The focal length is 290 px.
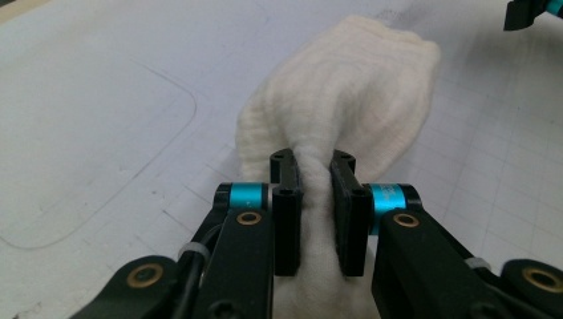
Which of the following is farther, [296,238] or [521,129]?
[521,129]

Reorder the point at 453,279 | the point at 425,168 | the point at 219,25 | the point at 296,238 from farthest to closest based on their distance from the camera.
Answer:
the point at 219,25
the point at 425,168
the point at 296,238
the point at 453,279

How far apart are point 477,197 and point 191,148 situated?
0.627 feet

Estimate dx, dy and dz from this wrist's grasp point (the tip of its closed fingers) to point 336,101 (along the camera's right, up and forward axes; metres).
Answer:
(0.013, 0.031, 0.003)

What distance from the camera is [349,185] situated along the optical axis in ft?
0.271

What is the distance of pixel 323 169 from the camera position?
0.323 ft

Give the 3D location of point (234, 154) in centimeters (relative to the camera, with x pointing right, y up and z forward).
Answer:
(-3.2, 0.3, 19.6)

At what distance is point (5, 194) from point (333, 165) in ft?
0.663

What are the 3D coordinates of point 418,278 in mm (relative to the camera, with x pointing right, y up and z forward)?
(25, -22, 52)

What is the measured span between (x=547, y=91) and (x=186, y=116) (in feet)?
0.974

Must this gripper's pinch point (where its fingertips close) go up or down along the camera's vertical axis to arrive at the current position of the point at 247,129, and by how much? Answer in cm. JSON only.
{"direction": "up", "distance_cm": 2.2}

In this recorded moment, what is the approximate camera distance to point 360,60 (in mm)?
148

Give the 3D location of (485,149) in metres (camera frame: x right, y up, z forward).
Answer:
(0.147, 0.007, 0.206)

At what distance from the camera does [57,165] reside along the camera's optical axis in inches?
7.35

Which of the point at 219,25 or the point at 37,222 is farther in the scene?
the point at 219,25

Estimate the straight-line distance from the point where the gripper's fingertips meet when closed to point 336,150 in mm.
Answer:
17

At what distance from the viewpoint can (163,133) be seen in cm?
20.3

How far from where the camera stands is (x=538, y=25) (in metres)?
0.293

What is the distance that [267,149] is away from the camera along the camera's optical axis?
0.441ft

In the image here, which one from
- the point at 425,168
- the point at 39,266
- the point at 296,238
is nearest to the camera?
the point at 296,238

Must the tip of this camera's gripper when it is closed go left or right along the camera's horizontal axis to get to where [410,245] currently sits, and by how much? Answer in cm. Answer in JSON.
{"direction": "right", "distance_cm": 1.8}

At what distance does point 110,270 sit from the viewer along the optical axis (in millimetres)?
153

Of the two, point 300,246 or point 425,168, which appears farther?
point 425,168

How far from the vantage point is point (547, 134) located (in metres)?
0.215

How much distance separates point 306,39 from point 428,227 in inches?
9.48

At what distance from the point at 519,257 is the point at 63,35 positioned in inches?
15.29

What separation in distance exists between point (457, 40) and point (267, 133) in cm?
24.8
